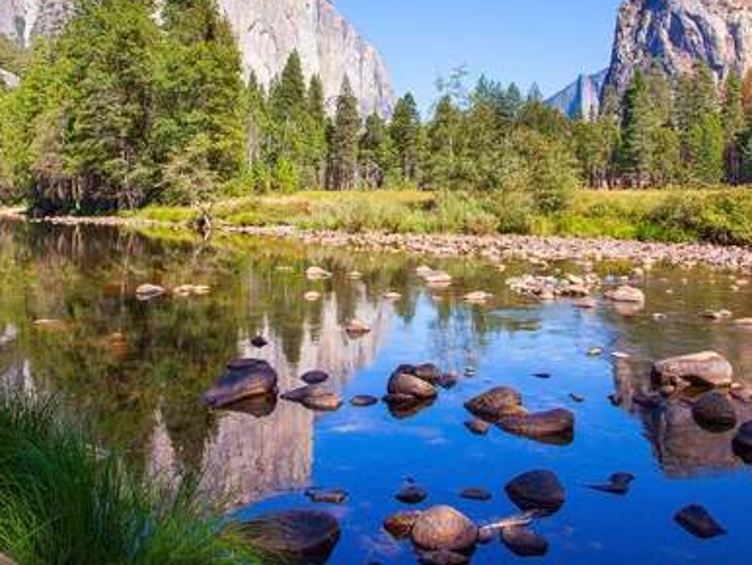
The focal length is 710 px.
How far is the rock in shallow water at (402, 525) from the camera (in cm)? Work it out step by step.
Edge pixels: (383, 521), (417, 521)
True size ≈ 28.8 cm
Size in the image = 417 - 383 = 34 px
Depth = focal length · true size / size in the image = 710 · 28.8 / 34 = 601.4 cm
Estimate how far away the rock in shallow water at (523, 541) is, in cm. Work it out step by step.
Edge pixels: (500, 530), (546, 553)
True size ≈ 41.3 cm
Size in the image = √((546 - 500)² + (553 - 530)²) = 51 px
Depth = focal length · true size / size in the image = 710 · 41.3 / 51 = 575.0 cm
